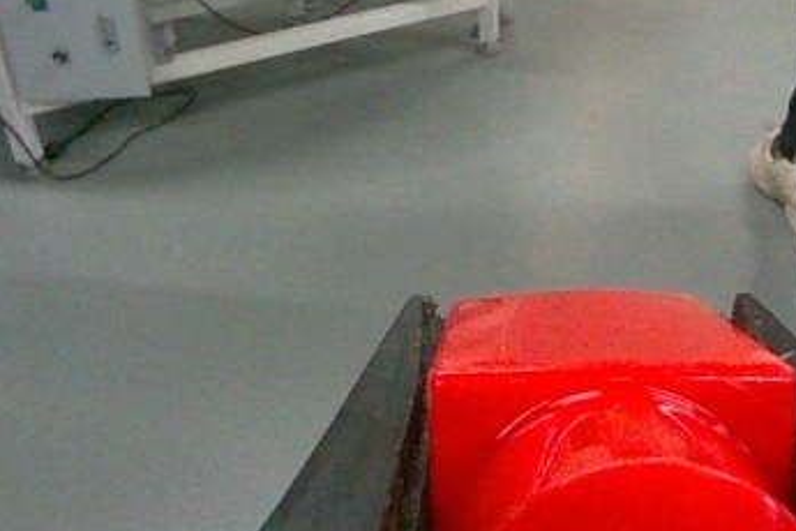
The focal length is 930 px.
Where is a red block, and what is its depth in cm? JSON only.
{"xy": [619, 529], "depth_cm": 6.3}
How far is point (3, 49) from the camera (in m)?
1.80
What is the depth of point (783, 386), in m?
0.08
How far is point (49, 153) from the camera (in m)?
2.04
